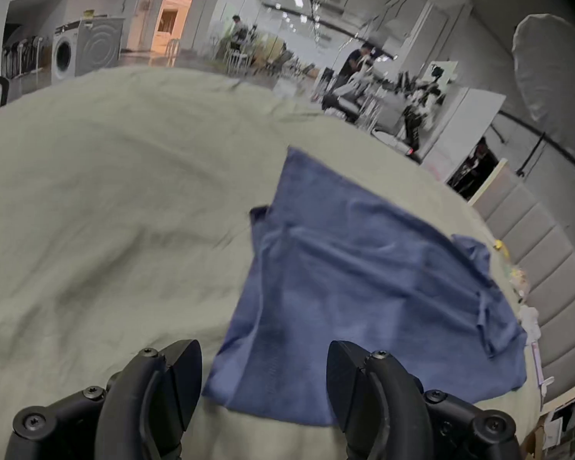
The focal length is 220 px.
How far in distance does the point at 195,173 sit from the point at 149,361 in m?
0.192

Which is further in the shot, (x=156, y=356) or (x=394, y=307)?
(x=394, y=307)

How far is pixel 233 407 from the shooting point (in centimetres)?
9.1

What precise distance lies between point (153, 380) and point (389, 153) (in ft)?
2.893

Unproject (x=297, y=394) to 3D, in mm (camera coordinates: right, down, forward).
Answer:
(8, 99, 108)

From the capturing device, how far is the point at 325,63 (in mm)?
5154

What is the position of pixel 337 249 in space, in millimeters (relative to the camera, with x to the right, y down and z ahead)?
(45, 17, 197)

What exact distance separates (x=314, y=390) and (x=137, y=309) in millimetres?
122

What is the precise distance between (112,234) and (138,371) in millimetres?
118

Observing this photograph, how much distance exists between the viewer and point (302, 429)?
94 mm

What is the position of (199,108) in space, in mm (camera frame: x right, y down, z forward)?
(-160, -234, 354)

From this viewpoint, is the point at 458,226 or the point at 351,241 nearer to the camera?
the point at 351,241

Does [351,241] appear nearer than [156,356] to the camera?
No

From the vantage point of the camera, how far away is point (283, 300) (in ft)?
0.485

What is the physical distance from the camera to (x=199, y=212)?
0.589 feet

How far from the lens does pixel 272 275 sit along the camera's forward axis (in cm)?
15.7

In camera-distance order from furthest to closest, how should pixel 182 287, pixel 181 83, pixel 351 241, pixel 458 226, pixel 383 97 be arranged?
pixel 383 97 > pixel 458 226 > pixel 181 83 > pixel 351 241 > pixel 182 287

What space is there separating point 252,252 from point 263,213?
4.9cm

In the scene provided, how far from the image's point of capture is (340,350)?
8.9 cm

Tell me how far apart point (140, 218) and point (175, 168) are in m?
0.080

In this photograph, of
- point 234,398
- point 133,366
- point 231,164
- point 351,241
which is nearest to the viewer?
point 133,366

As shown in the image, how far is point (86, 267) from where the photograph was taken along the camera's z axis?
10.6 cm

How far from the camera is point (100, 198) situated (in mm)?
147
